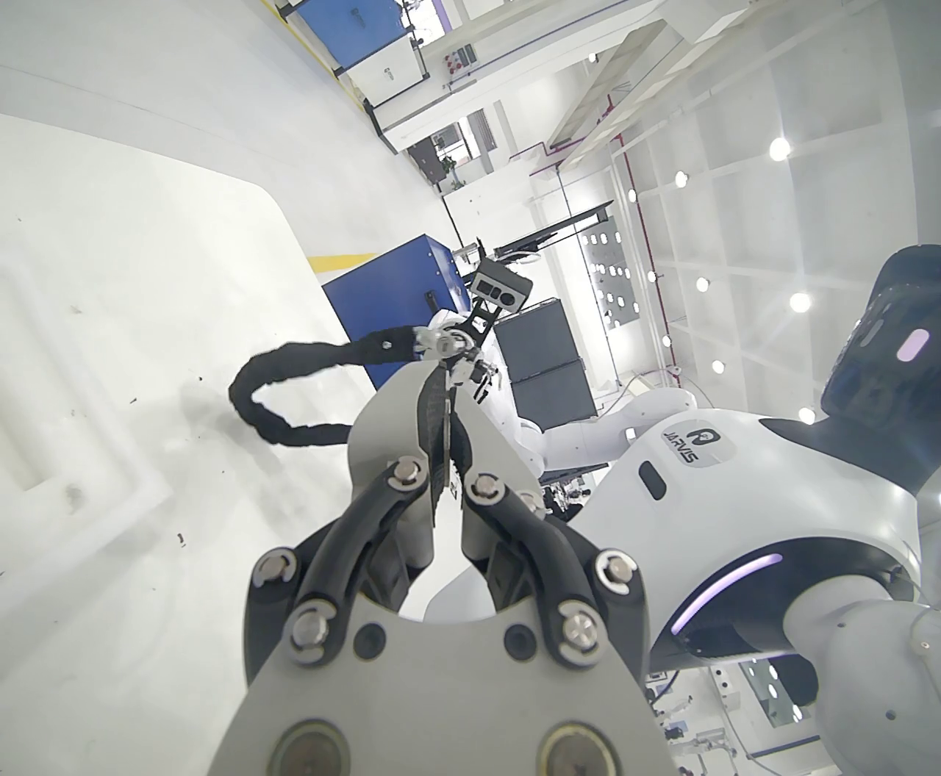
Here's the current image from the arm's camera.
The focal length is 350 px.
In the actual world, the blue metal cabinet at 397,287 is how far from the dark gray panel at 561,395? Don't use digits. three hundred thirty-nine centimetres
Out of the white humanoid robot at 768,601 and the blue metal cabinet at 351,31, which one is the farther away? the blue metal cabinet
